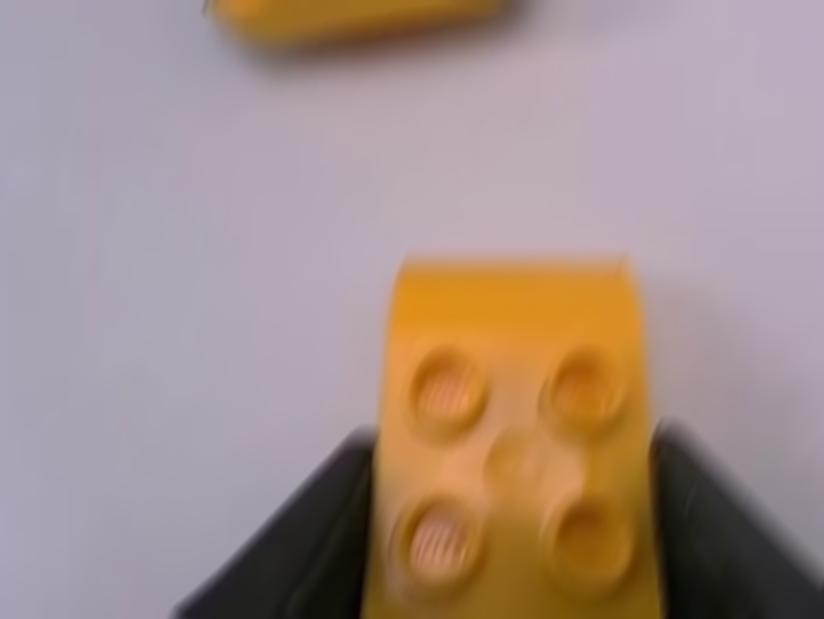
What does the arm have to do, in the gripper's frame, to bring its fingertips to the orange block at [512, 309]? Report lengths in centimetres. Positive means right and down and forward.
(0.0, -2.1, 0.7)
